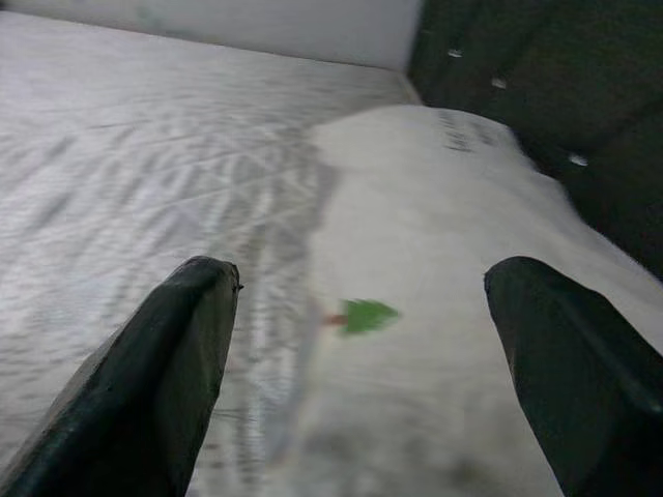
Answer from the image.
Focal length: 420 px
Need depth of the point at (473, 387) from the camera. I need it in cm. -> about 28.4 centimeters
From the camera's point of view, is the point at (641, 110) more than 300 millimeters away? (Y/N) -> Y
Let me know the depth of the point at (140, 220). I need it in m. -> about 0.567 meters
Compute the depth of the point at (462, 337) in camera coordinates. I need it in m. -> about 0.300 meters
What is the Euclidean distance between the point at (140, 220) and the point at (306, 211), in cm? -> about 23.3 centimeters
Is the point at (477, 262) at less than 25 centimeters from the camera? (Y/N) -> N
